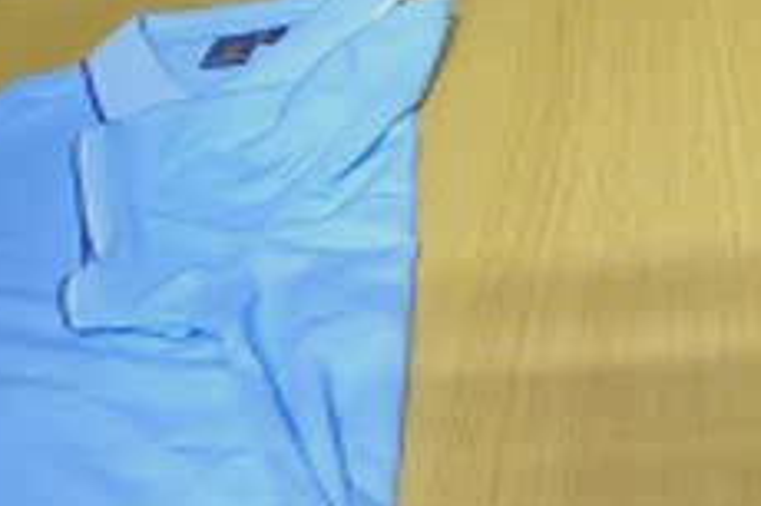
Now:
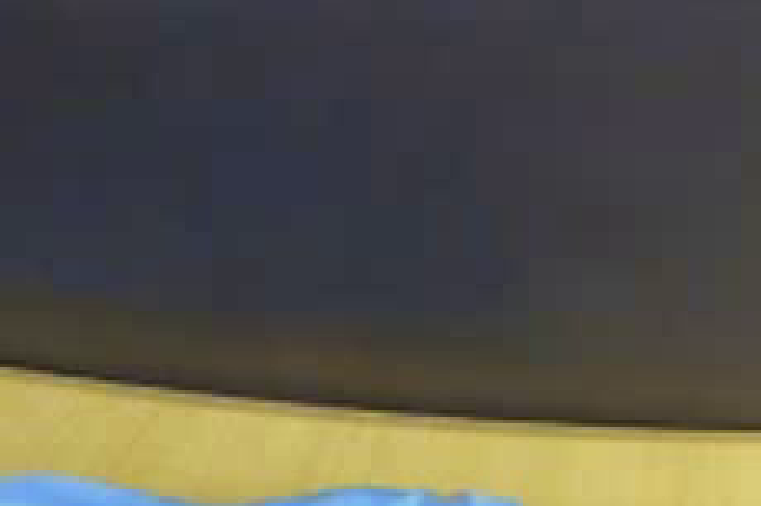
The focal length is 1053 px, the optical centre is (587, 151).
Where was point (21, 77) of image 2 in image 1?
out of view
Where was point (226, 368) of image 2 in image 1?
out of view
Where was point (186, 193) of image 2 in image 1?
out of view
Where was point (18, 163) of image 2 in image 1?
out of view
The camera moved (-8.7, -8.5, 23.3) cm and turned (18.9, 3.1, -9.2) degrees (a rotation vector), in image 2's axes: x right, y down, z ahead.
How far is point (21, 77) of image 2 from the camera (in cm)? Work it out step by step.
Same point in image 1: out of view, so can't triangulate
Estimated depth ≈ 28.1 cm
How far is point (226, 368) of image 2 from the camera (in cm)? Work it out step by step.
Same point in image 1: out of view, so can't triangulate
Estimated depth ≈ 37.3 cm
